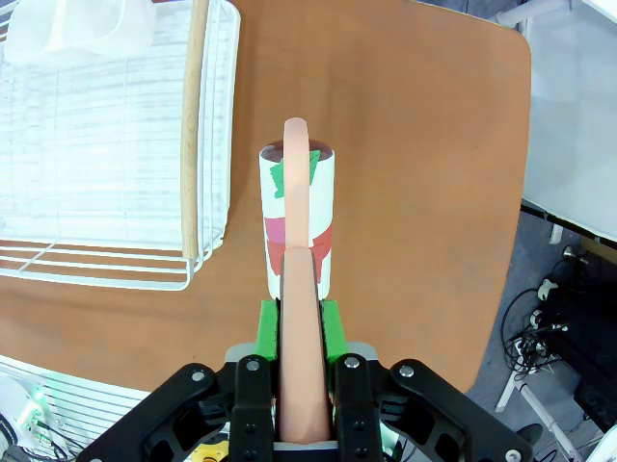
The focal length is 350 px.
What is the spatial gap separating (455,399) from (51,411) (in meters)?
0.93

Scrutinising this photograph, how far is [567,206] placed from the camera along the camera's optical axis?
2.841ft

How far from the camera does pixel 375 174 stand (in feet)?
1.41

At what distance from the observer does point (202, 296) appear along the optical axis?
1.511 ft

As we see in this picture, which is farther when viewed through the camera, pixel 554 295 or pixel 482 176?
pixel 554 295

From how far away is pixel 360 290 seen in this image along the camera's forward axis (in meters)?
0.47

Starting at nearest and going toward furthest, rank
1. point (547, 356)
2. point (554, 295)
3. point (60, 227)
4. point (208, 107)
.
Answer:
point (208, 107), point (60, 227), point (554, 295), point (547, 356)

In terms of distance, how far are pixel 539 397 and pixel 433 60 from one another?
2.14 m

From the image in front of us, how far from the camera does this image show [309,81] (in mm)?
394

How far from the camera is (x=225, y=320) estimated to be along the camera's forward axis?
1.549 feet

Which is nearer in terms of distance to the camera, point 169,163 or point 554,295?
point 169,163

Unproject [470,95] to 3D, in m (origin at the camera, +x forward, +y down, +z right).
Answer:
(0.408, -0.190, 0.218)

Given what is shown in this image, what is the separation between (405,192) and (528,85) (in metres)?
0.26

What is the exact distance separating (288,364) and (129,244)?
39.5cm

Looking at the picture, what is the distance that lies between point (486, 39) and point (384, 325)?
1.441 feet

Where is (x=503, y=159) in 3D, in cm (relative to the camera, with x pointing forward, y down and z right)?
(43.6, -11.1, 27.7)

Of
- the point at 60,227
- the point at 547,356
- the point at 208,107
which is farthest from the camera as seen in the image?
the point at 547,356

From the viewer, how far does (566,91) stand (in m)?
0.81

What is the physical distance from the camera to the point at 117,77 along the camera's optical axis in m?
0.37

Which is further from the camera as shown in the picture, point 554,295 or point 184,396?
point 554,295

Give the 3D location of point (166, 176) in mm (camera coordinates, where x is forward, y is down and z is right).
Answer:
(410, -76, -180)

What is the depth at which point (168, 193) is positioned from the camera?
0.42m

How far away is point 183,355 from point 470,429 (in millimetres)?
486
